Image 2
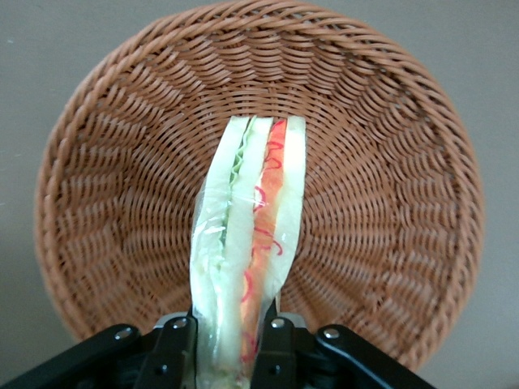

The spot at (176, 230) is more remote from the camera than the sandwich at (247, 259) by 4in.
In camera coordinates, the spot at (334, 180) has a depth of 9in.
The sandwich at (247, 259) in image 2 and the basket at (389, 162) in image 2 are 6in apart.
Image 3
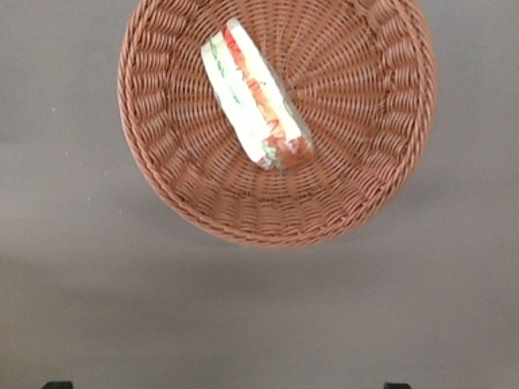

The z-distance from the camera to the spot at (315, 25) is 20in.
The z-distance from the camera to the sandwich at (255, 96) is 17in.
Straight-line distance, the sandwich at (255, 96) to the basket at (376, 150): 6in.
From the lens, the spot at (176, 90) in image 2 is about 9in away.
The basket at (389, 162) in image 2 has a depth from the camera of 9in.
